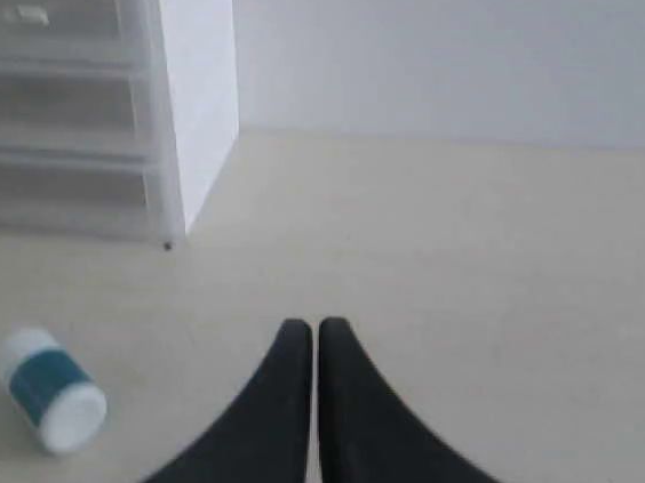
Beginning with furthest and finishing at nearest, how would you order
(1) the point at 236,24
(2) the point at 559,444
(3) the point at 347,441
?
(1) the point at 236,24, (2) the point at 559,444, (3) the point at 347,441

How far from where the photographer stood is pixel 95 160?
459mm

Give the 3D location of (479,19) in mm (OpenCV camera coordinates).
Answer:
(174, -246, 615)

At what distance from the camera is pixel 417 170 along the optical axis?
0.625m

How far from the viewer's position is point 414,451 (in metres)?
0.071

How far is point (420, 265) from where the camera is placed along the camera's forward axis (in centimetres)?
47.5

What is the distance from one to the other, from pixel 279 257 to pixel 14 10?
0.267 m

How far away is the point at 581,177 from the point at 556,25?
17.0 cm

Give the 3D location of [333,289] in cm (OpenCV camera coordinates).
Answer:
(0.8, 3.7, 44.3)

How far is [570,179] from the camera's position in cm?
62.0

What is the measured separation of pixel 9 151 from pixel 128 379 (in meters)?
0.231

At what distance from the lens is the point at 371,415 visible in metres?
0.081

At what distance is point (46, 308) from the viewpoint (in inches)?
16.24

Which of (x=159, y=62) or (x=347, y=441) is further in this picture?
(x=159, y=62)

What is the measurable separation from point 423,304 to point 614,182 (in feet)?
1.070

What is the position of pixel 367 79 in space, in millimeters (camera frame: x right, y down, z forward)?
(54, -193, 661)

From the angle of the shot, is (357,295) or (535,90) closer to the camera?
(357,295)

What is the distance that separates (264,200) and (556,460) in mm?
339

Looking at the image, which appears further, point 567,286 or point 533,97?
point 533,97

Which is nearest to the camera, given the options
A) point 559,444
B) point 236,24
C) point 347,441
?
point 347,441

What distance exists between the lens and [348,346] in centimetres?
10.3

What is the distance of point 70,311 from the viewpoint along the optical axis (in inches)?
16.19

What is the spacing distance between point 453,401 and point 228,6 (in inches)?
18.54
